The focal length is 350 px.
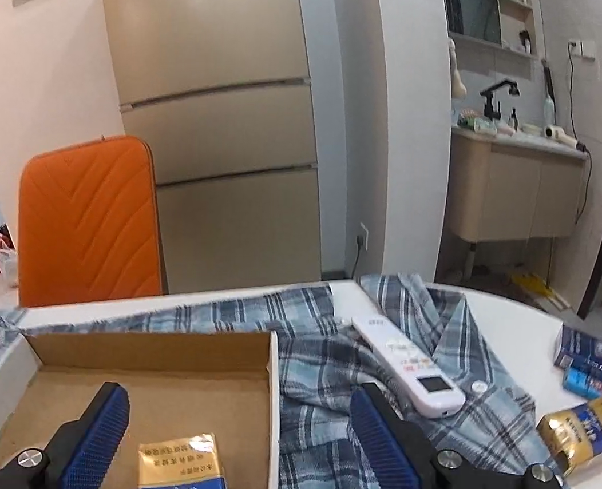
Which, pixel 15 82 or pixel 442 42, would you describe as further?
pixel 15 82

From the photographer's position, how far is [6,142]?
115.9 cm

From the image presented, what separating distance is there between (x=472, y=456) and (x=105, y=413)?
19.5 cm

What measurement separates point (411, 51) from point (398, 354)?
40.07 inches

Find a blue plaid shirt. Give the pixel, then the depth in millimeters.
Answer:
(355, 485), 174 millimeters

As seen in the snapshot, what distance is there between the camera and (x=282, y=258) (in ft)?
3.58

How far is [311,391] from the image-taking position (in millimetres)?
253

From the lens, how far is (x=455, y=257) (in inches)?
68.77

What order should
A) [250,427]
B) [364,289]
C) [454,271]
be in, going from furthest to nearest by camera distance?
1. [454,271]
2. [364,289]
3. [250,427]

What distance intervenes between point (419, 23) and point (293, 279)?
0.95m

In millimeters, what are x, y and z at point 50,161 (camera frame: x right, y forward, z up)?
(-448, 515, 172)

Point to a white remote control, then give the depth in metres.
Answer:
[410, 365], 0.243 metres

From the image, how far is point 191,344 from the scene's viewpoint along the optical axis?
0.848ft

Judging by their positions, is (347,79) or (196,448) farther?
(347,79)

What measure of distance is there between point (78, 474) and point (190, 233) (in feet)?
3.25

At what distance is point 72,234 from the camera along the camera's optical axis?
53.0 centimetres

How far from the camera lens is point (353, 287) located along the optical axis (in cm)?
39.7

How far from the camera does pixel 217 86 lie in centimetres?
84.6

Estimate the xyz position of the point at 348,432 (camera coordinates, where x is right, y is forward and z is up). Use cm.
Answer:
(3.6, 21.2, -12.4)
